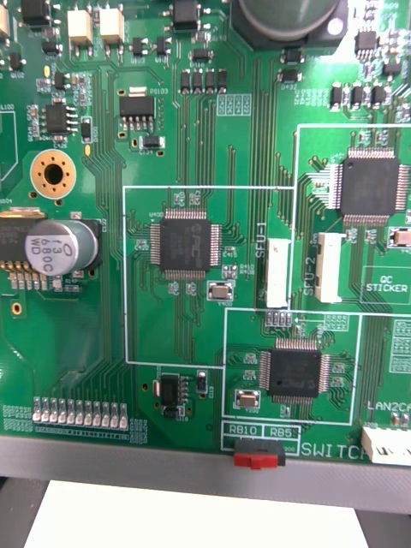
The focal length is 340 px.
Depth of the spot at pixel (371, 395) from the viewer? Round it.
3 in
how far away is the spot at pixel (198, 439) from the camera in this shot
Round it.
3 in
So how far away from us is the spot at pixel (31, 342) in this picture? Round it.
3 in
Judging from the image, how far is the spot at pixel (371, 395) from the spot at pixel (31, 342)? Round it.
3 in
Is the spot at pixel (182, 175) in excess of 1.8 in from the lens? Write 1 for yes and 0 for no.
1
